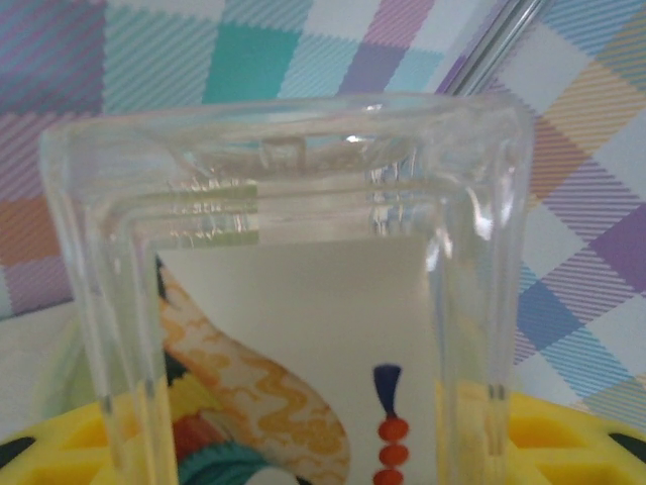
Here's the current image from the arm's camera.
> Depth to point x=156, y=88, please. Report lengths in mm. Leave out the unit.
335
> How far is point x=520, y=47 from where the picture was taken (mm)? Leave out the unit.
573
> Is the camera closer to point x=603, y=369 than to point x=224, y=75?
nope
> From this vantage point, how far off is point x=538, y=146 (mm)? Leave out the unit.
582
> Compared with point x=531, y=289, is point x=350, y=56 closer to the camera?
yep
